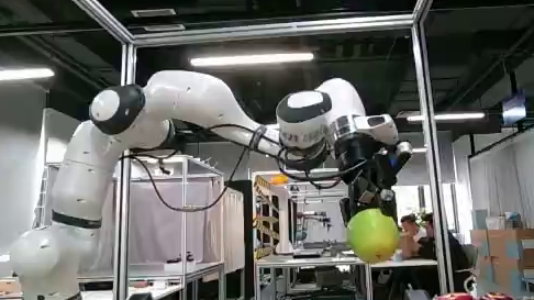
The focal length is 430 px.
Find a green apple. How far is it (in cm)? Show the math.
Pixel: (373, 232)
Edge pixels: (371, 209), (375, 262)
Span in pixels = sqrt((375 - 371)^2 + (262 - 209)^2) = 53 px
Physical span: about 8.5 cm
Distance = focal length * physical span / span in pixels = 430 * 8.5 / 53 = 69.0 cm
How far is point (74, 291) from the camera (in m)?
0.860
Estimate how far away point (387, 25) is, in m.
1.637
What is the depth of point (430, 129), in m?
1.542
